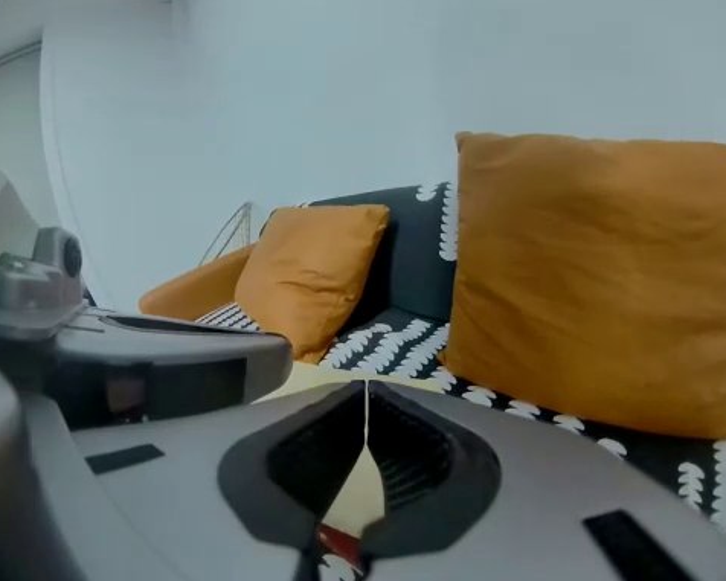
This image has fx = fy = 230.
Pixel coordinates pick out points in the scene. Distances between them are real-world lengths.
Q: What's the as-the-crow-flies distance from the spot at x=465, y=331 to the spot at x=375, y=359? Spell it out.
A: nineteen centimetres
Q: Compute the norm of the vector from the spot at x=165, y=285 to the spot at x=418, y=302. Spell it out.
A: ninety-one centimetres
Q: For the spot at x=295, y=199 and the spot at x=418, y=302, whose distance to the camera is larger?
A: the spot at x=295, y=199
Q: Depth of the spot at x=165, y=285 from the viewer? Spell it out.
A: seventy-four centimetres
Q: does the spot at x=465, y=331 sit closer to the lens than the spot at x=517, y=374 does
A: no
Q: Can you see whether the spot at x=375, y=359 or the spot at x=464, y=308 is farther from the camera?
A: the spot at x=375, y=359
